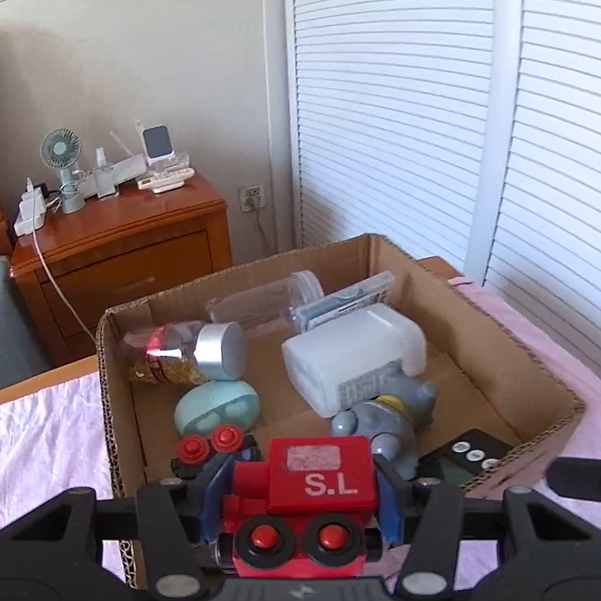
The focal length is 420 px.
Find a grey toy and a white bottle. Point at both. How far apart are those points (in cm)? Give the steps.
Grey toy: pixel (401, 410), depth: about 24.4 cm
White bottle: pixel (338, 364), depth: about 26.7 cm
Difference across the image: about 4.5 cm
Depth difference = 26.7 - 24.4 = 2.3 cm
Total distance = sqrt(difference across the image^2 + depth difference^2) = sqrt(4.5^2 + 2.3^2) = 5.1 cm
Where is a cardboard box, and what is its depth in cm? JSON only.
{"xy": [497, 389], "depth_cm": 27.2}
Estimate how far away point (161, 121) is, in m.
0.988
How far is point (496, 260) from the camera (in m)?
0.613
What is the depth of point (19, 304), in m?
0.748
